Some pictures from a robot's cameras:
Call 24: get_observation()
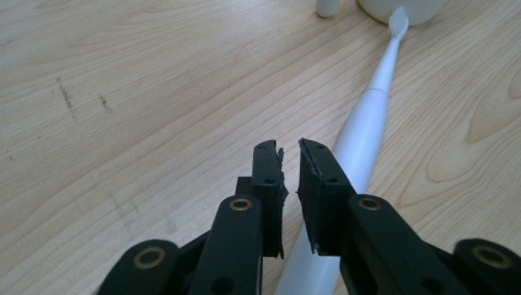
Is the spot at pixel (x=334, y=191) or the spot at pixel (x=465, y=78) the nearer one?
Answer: spot at pixel (x=334, y=191)
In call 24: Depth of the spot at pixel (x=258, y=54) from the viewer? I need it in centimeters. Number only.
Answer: 20.4
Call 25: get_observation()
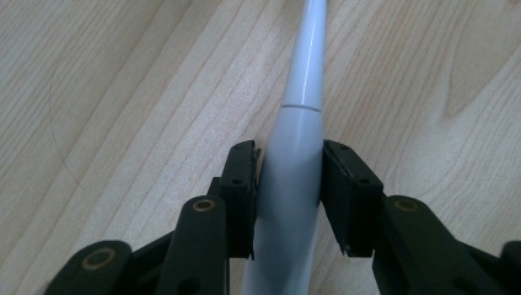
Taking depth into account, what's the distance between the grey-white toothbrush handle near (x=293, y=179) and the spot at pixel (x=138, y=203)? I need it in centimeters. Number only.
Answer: 7.1
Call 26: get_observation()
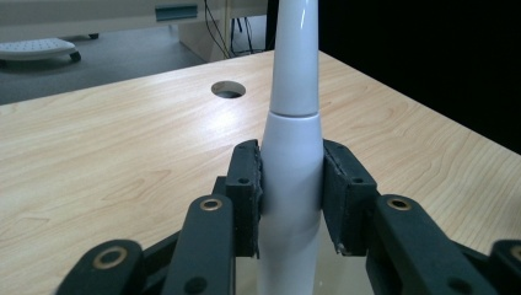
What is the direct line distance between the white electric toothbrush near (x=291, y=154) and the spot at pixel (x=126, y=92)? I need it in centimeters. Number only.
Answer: 32.5
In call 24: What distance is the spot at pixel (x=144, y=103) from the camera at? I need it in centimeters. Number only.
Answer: 18.5
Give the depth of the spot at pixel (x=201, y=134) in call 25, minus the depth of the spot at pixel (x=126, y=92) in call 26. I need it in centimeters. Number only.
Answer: -23.0
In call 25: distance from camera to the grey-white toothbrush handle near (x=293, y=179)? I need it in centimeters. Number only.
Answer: 8.7
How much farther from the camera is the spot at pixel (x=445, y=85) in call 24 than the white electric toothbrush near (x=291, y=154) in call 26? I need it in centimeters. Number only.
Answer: 10.7
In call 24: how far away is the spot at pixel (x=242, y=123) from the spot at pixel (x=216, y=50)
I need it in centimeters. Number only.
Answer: 6.8
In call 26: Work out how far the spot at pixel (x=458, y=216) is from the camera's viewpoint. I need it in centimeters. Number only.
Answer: 25.7
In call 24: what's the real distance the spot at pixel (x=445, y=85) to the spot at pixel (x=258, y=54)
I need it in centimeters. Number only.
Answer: 14.1
